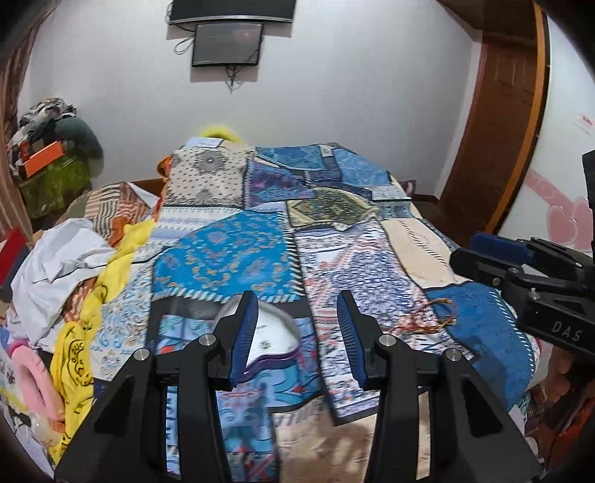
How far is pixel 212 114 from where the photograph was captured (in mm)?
1203

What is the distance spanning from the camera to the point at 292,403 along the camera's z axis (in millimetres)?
186

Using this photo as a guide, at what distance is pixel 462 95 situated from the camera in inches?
55.04

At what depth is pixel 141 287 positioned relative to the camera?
0.865 ft

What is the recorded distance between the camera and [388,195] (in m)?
0.682

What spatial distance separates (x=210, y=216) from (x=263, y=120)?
1.054 metres

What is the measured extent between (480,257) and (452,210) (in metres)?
2.247

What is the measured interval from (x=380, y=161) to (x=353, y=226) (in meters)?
1.544

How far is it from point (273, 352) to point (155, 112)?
59.96 inches

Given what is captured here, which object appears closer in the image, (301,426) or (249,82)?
(301,426)

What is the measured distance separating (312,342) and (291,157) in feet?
2.265

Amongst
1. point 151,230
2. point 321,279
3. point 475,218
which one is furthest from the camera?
point 475,218

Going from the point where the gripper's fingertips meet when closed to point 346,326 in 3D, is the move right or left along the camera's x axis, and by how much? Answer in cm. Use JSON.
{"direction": "right", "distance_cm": 2.2}

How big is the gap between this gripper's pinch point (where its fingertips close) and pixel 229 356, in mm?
64

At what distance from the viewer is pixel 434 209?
2.023 meters

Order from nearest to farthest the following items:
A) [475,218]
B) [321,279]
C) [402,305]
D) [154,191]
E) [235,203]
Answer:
1. [402,305]
2. [321,279]
3. [235,203]
4. [154,191]
5. [475,218]

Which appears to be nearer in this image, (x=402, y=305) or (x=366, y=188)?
(x=402, y=305)

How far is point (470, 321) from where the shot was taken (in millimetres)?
234

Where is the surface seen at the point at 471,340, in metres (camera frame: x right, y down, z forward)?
(0.214, 0.125, 0.201)

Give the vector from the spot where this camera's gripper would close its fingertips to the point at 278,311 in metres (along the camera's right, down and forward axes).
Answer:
(-0.022, 0.048, 0.121)

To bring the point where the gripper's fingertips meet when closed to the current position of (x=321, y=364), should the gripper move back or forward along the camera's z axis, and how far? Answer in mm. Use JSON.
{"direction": "forward", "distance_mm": 72}

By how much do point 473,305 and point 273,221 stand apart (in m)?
0.408

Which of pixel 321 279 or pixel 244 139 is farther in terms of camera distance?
pixel 244 139

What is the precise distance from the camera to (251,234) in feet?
1.316

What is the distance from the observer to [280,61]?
3.543ft

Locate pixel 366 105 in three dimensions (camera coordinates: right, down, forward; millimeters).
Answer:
(490, -962, 1386)

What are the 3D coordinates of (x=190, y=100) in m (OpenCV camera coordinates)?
(-0.660, -0.855, 1.100)
